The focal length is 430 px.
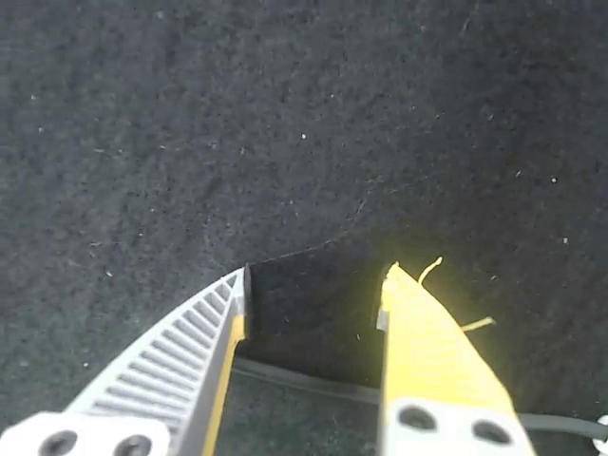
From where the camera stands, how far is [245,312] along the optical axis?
11.2cm

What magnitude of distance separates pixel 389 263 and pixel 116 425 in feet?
0.260

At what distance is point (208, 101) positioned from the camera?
0.112 meters

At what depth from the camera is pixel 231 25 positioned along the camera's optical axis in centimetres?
11.0

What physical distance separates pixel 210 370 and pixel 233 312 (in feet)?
0.064

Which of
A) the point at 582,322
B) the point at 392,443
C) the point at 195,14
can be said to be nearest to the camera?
the point at 392,443

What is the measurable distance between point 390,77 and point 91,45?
0.076 meters

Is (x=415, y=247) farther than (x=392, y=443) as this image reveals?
Yes

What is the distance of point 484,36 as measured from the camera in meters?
0.114

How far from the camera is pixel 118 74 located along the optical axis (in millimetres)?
110

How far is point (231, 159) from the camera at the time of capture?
11.4cm

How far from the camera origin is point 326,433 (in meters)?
0.130

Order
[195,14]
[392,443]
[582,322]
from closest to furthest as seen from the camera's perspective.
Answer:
[392,443], [195,14], [582,322]

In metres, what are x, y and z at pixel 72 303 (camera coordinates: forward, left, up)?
(0.118, 0.060, -0.022)

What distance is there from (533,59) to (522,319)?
74 mm

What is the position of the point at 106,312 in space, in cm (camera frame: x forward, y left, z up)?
(11.9, 5.1, -2.5)

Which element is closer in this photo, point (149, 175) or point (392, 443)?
point (392, 443)

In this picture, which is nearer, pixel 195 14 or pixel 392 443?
pixel 392 443

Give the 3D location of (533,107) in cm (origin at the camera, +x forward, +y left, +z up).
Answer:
(11.8, -6.6, 3.1)

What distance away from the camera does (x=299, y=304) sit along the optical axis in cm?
12.2

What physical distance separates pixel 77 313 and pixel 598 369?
15.7 cm

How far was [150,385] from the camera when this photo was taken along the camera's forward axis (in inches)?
3.22

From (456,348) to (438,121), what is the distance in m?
0.060
